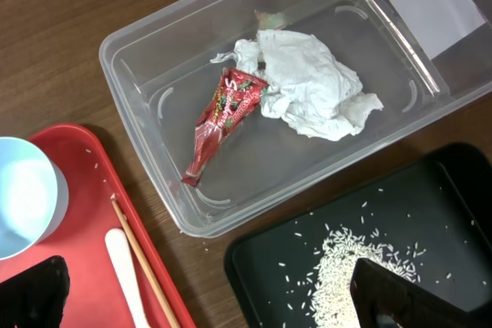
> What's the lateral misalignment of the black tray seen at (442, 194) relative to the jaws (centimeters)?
Just about 24.6 centimeters to the right.
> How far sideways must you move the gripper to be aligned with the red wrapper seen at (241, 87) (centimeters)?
Should be 3.3 centimeters to the right.
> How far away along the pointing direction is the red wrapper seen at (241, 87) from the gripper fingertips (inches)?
9.8 inches from the fingertips.
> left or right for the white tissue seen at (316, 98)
The answer is right.
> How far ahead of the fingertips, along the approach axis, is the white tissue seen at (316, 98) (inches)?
8.0 inches or so.
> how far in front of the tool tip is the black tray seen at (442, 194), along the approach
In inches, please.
Still 7.9 inches.
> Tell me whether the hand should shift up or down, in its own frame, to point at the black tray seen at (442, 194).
It's down.
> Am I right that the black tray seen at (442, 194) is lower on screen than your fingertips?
No.
